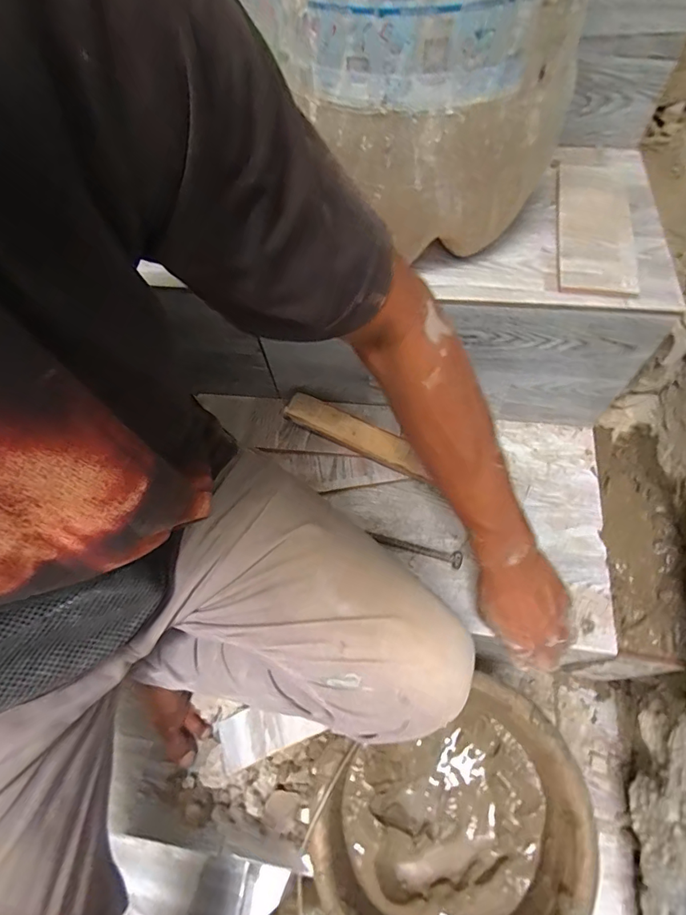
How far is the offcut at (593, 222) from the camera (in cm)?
44.1
